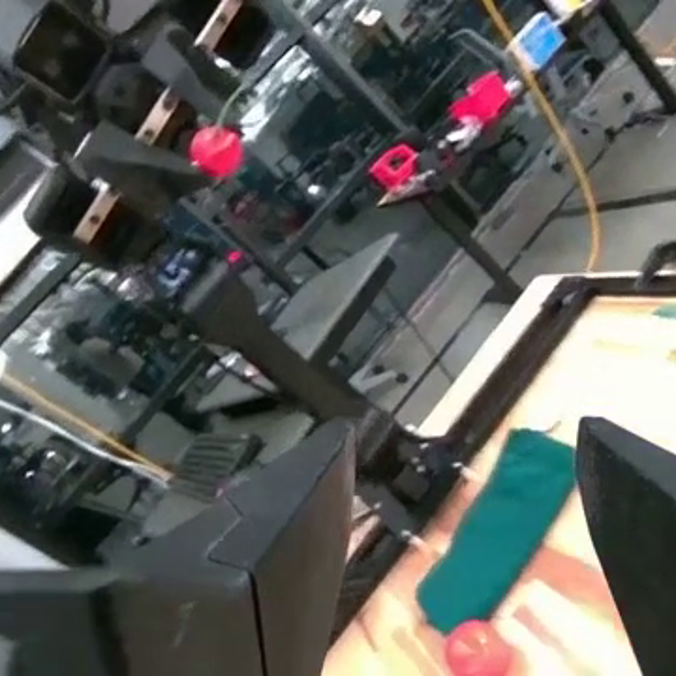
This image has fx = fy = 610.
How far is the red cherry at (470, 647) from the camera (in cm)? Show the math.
Real span ≈ 5.6 cm
Edge pixels: (445, 647), (509, 647)
Span in pixels = 509 - 445 = 64 px
Depth = focal length * real span / span in pixels = 610 * 5.6 / 64 = 53.4 cm
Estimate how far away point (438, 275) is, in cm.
411.6
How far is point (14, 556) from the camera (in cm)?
294.9
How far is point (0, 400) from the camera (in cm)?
315.9
